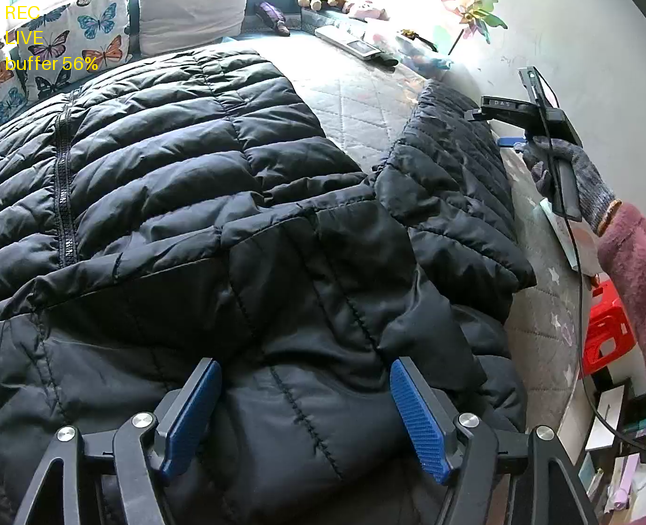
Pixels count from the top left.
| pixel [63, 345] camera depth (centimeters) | 8.7 |
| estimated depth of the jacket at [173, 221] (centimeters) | 13.5 |
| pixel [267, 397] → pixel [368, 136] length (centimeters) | 25.7 |
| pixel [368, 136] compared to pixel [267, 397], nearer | pixel [267, 397] |
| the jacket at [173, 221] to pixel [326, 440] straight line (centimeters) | 12.7 |
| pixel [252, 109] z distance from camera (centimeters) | 20.5 |
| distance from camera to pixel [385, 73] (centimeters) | 41.6 |
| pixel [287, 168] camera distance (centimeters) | 17.5 |
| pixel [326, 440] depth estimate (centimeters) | 9.6 |
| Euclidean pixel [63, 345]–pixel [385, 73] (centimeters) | 54.5 |
